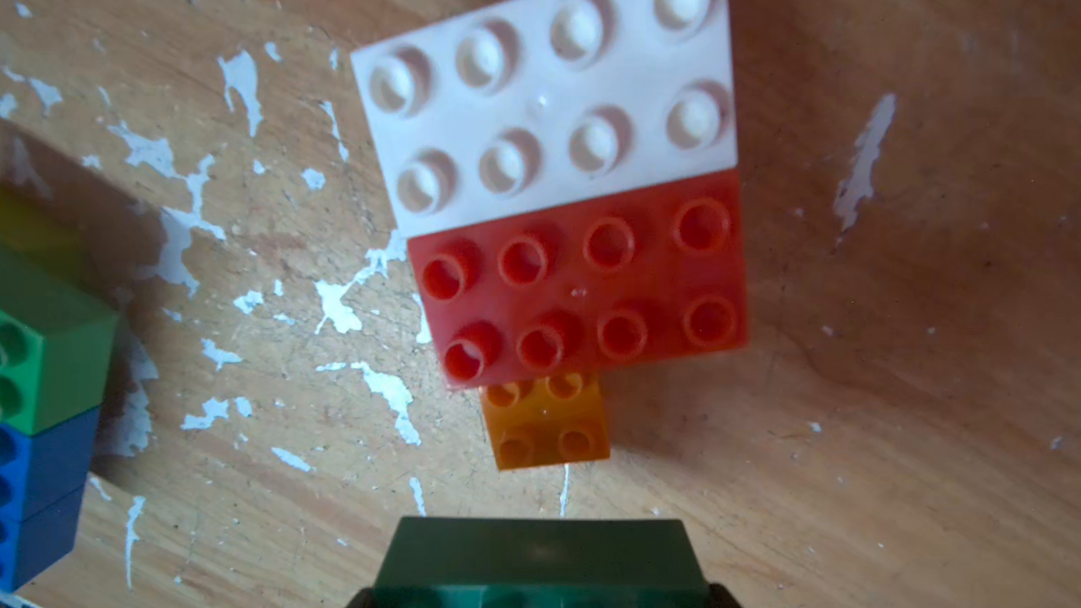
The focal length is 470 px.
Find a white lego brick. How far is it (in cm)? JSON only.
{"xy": [554, 98], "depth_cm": 8.2}
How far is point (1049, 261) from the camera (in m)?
0.114
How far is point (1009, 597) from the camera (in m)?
0.144
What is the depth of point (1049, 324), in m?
0.119
